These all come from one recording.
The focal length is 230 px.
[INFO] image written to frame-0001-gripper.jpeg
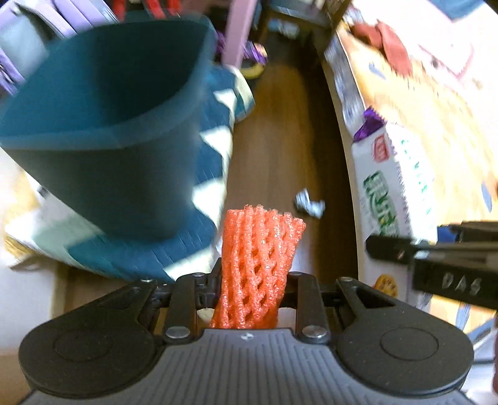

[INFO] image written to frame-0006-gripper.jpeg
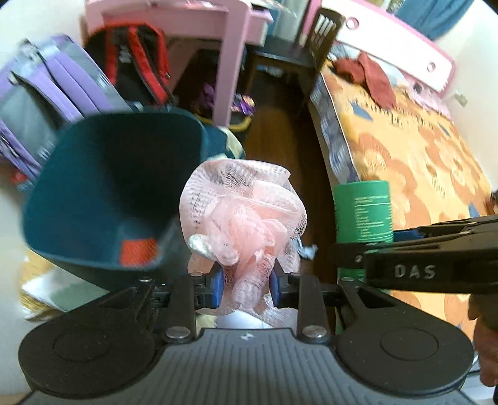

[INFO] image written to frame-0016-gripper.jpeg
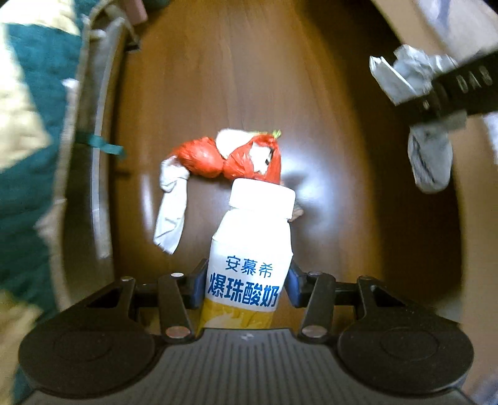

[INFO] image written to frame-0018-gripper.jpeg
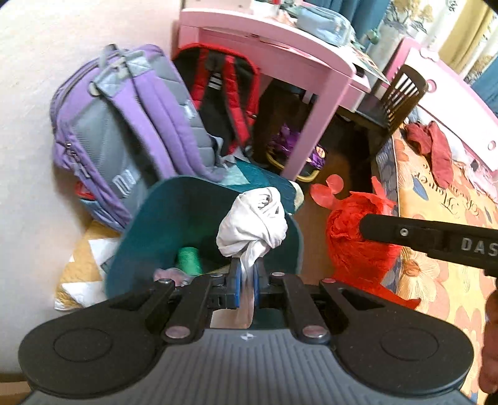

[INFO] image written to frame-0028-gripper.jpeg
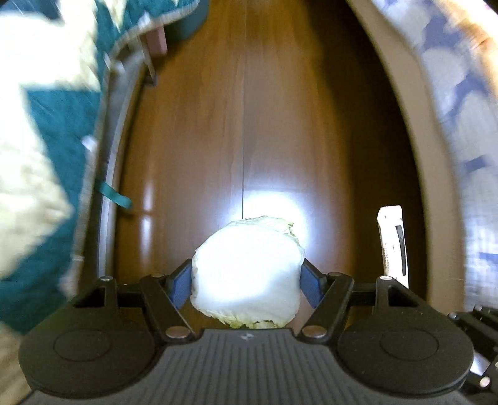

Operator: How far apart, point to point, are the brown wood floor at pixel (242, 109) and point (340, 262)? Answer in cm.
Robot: ~36.4 cm.
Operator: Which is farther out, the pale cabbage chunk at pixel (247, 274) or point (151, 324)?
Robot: The pale cabbage chunk at pixel (247, 274).
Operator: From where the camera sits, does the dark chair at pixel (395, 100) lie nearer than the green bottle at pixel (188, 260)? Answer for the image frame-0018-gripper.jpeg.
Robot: No.
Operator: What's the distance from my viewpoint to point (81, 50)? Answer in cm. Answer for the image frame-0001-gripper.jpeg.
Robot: ~20.0 cm.
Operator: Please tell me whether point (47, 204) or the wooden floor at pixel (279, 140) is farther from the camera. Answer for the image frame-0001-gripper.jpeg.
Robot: The wooden floor at pixel (279, 140).
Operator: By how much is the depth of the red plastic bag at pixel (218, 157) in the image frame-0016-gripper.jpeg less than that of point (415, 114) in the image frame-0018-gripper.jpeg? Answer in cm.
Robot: 86.9 cm.
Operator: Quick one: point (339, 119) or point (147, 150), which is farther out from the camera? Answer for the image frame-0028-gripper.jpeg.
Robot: Point (339, 119).
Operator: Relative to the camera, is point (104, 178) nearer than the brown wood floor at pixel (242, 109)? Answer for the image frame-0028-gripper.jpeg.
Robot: Yes.
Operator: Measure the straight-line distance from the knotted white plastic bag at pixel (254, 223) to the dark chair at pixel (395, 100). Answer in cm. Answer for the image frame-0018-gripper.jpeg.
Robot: ~138.7 cm.
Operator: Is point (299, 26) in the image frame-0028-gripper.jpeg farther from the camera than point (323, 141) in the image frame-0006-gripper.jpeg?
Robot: No.
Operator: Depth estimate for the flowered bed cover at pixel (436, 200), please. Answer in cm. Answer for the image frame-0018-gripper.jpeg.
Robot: ~85.8 cm.
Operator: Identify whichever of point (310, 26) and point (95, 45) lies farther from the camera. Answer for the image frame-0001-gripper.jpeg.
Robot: Point (310, 26).
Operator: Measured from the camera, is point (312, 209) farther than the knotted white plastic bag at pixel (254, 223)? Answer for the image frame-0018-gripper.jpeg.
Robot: Yes.
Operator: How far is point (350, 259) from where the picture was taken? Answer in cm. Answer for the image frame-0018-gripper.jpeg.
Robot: ~15.9 cm.
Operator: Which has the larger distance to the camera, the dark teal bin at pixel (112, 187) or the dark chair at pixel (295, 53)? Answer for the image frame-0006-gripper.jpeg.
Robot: The dark chair.
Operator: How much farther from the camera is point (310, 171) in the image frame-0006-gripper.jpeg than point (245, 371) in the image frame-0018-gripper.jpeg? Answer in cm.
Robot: 115.5 cm.
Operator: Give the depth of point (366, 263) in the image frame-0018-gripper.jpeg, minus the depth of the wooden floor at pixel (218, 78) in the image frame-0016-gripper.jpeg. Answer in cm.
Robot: -23.3 cm.
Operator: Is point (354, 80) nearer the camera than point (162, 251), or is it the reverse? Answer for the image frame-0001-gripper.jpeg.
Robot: Point (162, 251).
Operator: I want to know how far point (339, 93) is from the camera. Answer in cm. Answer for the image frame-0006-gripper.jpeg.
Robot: ~96.2 cm.
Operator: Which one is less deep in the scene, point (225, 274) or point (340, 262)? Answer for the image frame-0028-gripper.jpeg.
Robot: Point (225, 274).
